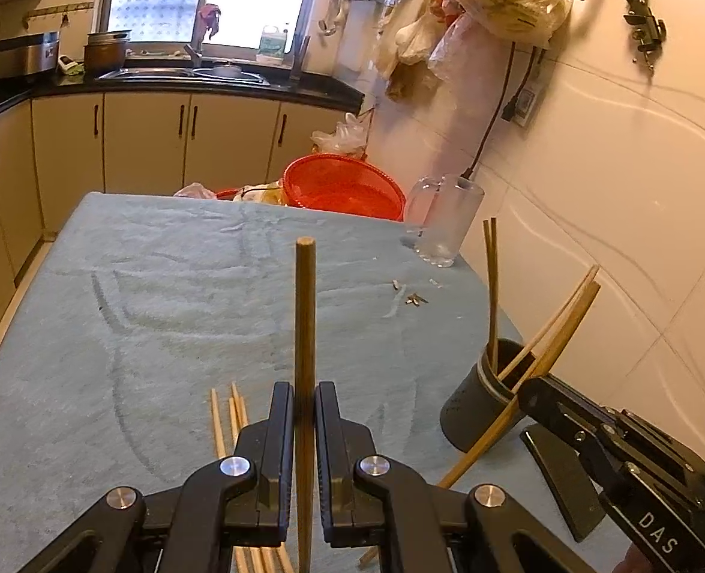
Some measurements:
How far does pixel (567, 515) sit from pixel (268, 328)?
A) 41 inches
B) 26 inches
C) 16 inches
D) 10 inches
C
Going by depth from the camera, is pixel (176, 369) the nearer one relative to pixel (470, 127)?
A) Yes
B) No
A
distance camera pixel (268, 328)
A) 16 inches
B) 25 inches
A
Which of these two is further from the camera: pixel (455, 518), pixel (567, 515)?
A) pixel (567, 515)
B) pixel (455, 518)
A
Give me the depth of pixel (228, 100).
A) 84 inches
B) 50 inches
B
